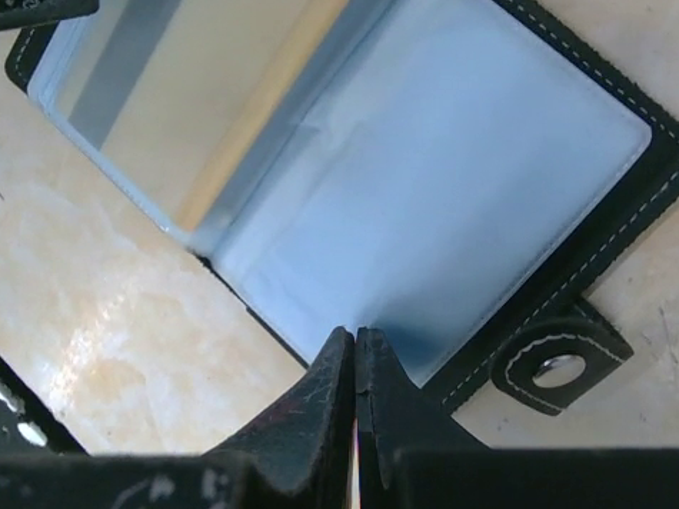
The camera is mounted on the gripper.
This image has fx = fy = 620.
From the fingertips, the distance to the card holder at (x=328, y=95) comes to 58 millimetres.
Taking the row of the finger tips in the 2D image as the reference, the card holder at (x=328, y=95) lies above it.
